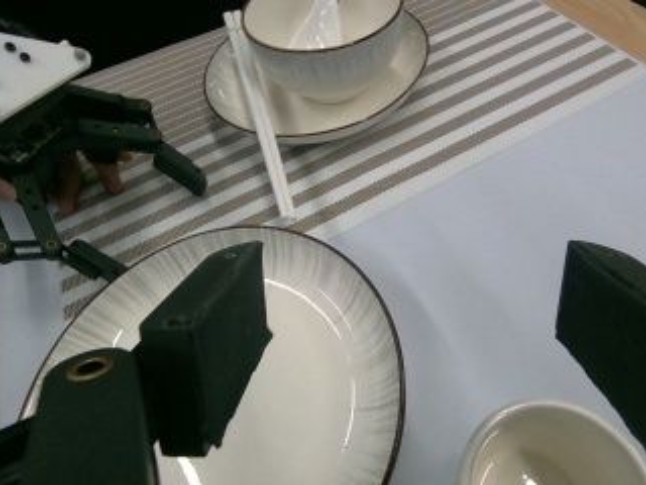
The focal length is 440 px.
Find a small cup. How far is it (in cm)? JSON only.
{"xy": [542, 441], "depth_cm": 17.0}
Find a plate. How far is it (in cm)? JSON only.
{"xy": [313, 431], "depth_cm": 20.9}
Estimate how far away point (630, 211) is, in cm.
27.2
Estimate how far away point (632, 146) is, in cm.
29.9
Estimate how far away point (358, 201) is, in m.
0.30
